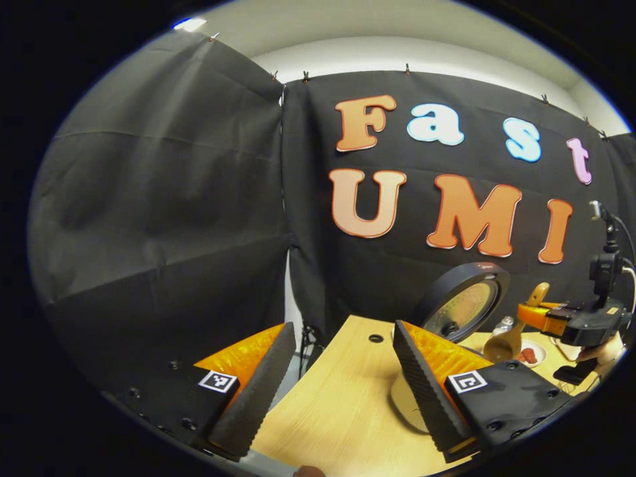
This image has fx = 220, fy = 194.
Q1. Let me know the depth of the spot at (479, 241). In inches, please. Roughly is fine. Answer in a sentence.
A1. The spot at (479, 241) has a depth from the camera of 25 inches.

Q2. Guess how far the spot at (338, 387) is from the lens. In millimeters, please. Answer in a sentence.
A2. The camera sees the spot at (338, 387) at a depth of 441 millimeters.

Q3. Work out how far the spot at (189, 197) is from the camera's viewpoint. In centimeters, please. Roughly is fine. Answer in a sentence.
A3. The distance from the camera to the spot at (189, 197) is 53 centimeters.

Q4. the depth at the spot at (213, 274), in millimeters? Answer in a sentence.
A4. The spot at (213, 274) has a depth from the camera of 615 millimeters.

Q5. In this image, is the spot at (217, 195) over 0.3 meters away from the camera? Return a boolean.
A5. True

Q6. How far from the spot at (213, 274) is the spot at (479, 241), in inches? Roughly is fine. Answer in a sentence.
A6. The distance of the spot at (479, 241) from the spot at (213, 274) is about 38 inches.

